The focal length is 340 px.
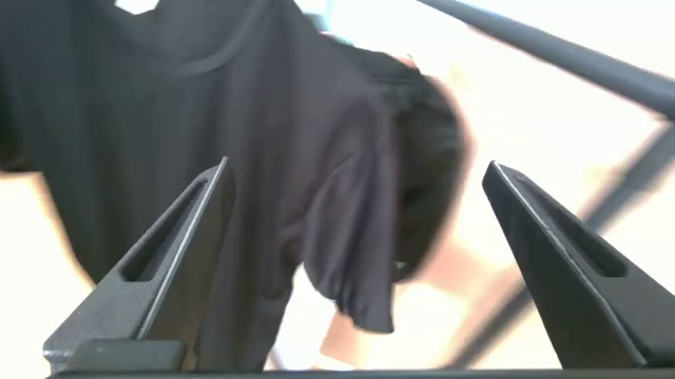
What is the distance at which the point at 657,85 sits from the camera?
25.4 centimetres
